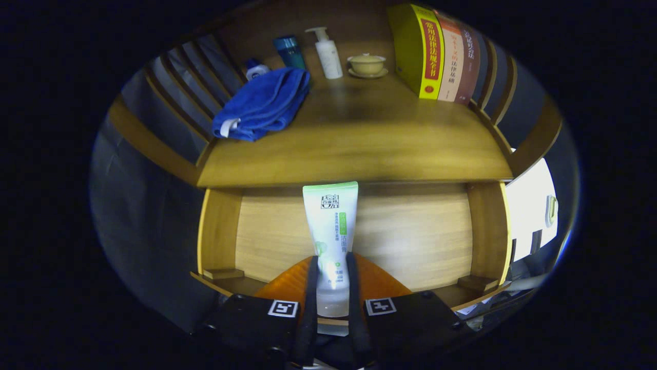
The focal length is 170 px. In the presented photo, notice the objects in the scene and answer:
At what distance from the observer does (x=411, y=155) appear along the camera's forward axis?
0.642ft

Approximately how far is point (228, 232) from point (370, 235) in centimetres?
27.7

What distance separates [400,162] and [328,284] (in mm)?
173

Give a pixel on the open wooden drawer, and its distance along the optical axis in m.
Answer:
[410, 231], 0.245 m

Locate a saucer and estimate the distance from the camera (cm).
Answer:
[368,76], 28.1 cm

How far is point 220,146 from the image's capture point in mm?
284

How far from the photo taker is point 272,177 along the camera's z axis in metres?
0.223

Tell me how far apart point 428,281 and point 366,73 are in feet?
1.558

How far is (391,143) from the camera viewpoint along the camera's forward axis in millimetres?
209

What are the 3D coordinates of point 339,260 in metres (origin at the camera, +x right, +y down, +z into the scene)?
(0.005, 0.062, 0.124)

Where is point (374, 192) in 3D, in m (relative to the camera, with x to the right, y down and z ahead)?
(0.072, 0.002, 0.285)

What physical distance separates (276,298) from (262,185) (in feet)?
0.618

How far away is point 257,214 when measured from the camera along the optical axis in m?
0.316

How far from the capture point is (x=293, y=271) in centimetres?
11.0

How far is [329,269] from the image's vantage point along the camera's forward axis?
0.122m

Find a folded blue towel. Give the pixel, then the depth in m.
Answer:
(262, 105), 0.216 m

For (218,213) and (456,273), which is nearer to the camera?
(456,273)

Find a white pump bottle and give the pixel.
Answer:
(327, 54)

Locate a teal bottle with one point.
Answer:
[289, 51]

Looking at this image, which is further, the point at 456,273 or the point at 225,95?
the point at 225,95

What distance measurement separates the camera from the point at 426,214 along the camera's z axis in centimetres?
24.9

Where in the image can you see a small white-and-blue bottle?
(255,69)
